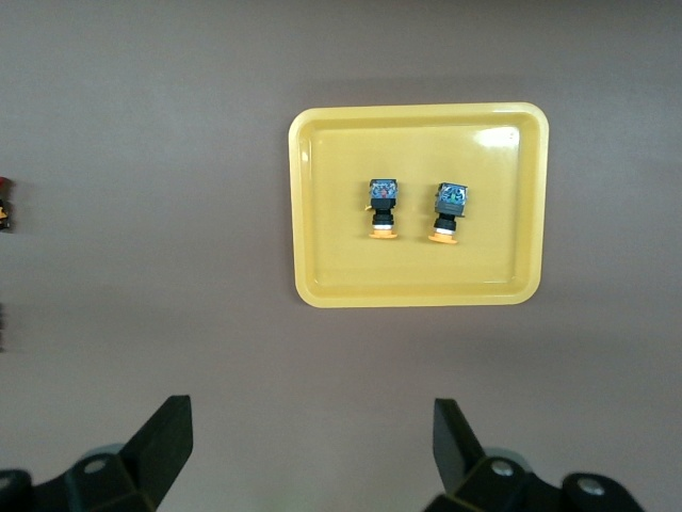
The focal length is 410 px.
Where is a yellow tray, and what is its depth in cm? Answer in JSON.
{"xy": [482, 146], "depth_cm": 55.0}
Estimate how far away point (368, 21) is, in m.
0.53
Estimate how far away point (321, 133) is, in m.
0.55
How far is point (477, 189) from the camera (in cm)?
56.1
